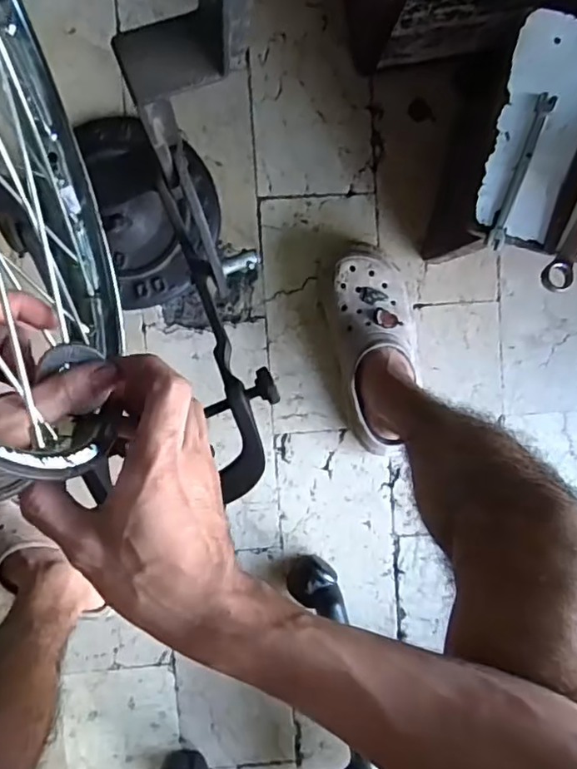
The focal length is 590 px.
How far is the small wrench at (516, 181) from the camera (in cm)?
50.1
